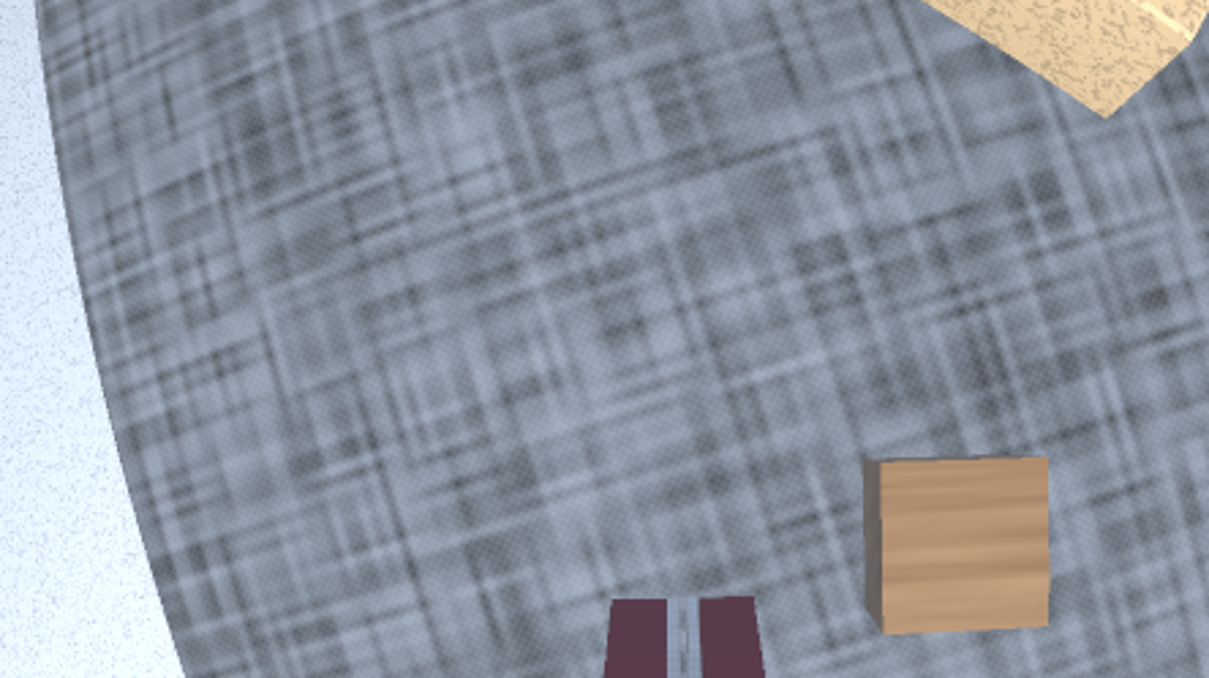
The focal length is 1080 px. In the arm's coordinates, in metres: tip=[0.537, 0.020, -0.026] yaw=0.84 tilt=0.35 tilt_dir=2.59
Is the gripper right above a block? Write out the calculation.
Block: at (957, 543)
Where the gripper would land: (703, 601)
Error right in the picture ≈ 0.036 m
Error up in the picture ≈ 0.011 m
Picture right, in the arm's axes = (cos(yaw), sin(yaw)) = (cos(0.84), sin(0.84)) = (0.667, 0.745)
Picture up, in the arm's axes = (-sin(yaw), cos(yaw)) = (-0.745, 0.667)
Move = error right × picture right + error up × picture up = 0.036 × (0.667, 0.745) + 0.011 × (-0.745, 0.667) = (0.016, 0.034) m
Target = tip + move = (0.537, 0.020) + (0.016, 0.034) = (0.553, 0.054) m
Length of the move = √(0.016² + 0.034²) = 0.038 m
Lined up (within 0.02 m)? 0.038 ≥ 0.02, so no
